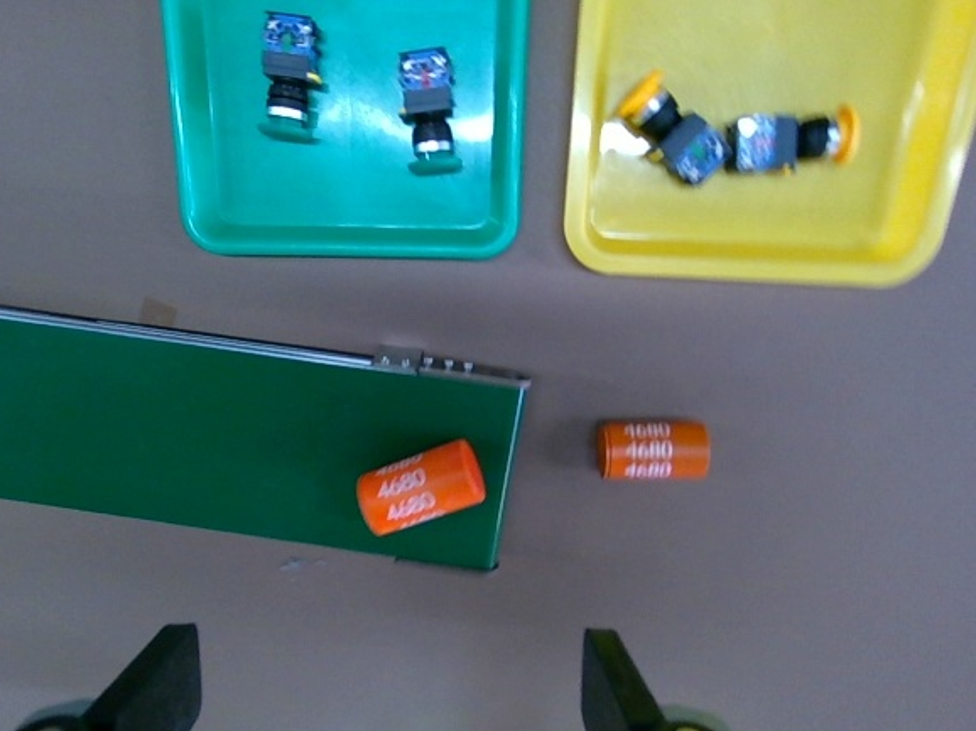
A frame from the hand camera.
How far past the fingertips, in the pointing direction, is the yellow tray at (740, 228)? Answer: ~34 cm.
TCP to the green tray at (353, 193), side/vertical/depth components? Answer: Left by 5 cm, up by 18 cm, forward by 36 cm.
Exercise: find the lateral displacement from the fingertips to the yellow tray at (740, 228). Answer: Right by 24 cm.
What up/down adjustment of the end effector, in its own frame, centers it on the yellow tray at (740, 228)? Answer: Up by 16 cm.
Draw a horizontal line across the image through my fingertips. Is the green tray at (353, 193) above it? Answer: Yes.
